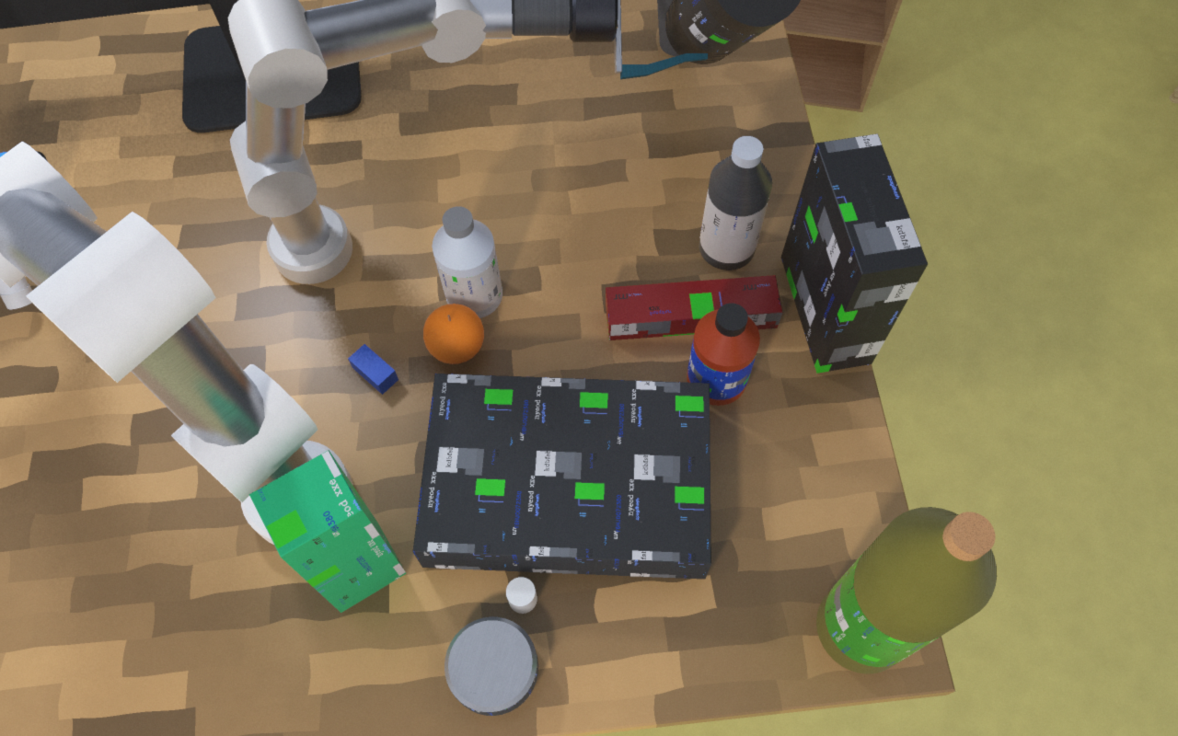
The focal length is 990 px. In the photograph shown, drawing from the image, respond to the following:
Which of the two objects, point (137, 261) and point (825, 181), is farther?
point (825, 181)

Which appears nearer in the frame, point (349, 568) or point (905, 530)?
point (905, 530)

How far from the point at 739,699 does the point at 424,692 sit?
0.965 feet

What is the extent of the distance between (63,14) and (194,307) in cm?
65.2

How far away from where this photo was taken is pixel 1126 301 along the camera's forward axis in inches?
85.72

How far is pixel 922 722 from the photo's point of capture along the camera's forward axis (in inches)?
70.71

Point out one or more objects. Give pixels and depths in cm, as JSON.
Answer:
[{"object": "box", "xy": [327, 532], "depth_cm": 78.7}]

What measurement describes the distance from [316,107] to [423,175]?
170 millimetres

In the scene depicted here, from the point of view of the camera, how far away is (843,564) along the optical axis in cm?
97.4

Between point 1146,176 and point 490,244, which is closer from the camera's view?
point 490,244

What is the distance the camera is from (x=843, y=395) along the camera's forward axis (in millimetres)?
1054

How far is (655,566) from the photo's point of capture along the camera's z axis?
0.932 meters

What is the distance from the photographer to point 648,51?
1269 millimetres

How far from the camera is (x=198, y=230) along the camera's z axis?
115.4 centimetres

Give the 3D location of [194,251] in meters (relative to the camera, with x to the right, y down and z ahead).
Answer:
(-0.456, -0.135, 1.141)

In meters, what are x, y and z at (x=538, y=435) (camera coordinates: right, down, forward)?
(-0.049, 0.067, 0.973)

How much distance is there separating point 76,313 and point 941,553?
1.972 ft

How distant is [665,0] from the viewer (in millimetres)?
1180
